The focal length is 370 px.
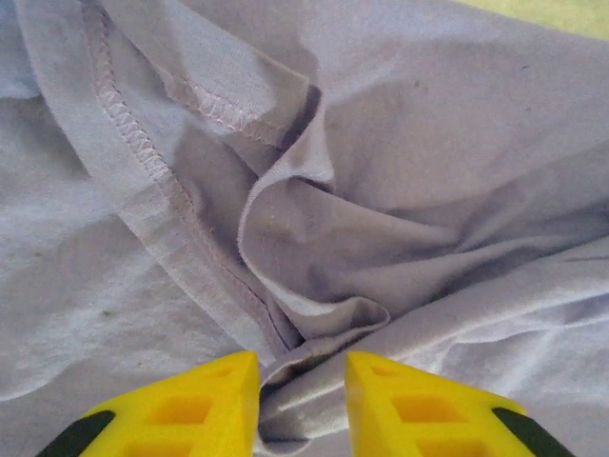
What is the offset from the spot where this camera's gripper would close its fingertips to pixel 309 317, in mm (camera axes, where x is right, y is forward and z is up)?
(3, 35, 5)

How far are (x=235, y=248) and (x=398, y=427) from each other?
0.09m

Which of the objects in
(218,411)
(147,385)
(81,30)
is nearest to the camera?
(218,411)

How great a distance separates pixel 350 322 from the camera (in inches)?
5.21

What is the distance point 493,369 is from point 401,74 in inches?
5.09

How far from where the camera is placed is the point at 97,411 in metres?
0.06

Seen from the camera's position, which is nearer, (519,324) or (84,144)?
(84,144)

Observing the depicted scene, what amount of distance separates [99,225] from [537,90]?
0.17 meters

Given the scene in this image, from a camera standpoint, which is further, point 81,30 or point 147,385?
point 147,385

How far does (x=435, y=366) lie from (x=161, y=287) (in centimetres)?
10.6

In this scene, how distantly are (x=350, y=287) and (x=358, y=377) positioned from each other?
0.198 ft

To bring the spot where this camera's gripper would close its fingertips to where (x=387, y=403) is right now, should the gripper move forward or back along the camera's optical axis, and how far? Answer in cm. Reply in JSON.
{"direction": "back", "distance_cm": 2.7}

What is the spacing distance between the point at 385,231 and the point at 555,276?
0.06m

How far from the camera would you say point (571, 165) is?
15.3 cm

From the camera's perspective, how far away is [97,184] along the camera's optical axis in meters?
0.12

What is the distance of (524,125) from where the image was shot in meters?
0.15

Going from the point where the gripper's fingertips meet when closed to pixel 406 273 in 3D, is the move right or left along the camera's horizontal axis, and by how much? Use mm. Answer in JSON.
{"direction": "right", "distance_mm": 39}

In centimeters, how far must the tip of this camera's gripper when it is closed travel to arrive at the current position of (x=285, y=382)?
3.2

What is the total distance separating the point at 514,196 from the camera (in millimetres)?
149

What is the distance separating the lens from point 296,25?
0.407 feet

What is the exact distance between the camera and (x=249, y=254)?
0.376ft

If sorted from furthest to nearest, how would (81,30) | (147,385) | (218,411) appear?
1. (147,385)
2. (81,30)
3. (218,411)

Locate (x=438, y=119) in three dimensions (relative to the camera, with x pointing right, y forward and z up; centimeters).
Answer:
(5.2, 13.9, 4.1)

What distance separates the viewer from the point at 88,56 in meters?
0.11

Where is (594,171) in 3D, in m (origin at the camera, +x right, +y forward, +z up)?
(0.125, 0.156, 0.024)

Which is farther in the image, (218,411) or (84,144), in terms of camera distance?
(84,144)

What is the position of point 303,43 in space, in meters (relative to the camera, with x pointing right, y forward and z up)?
(0.001, 0.125, 0.063)
